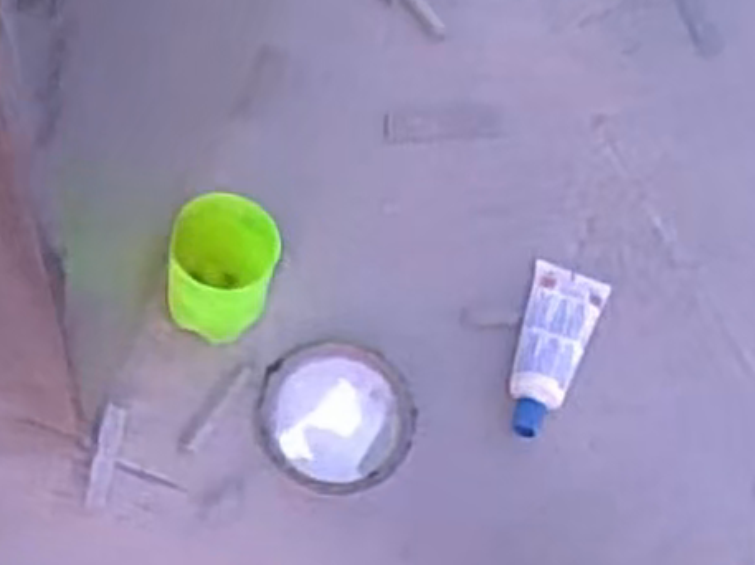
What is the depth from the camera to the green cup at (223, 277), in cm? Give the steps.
Opposite edges: (223, 191), (223, 344)
True span across the view: about 8.5 cm
Span in the image = 344 - 191 = 153 px
Focal length: about 1240 px
Distance = focal length * true span / span in the image = 1240 * 8.5 / 153 = 68.9 cm
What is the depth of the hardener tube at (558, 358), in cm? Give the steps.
Opposite edges: (579, 273), (517, 435)
True span across the view: about 10.1 cm
Span in the image = sqrt((579 - 517)^2 + (435 - 273)^2) = 173 px
Distance = focal length * true span / span in the image = 1240 * 10.1 / 173 = 72.4 cm
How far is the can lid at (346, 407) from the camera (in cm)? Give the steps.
Opposite edges: (255, 414), (416, 414)
True span across the view: about 9.2 cm
Span in the image = 416 - 255 = 161 px
Distance = focal length * true span / span in the image = 1240 * 9.2 / 161 = 70.9 cm
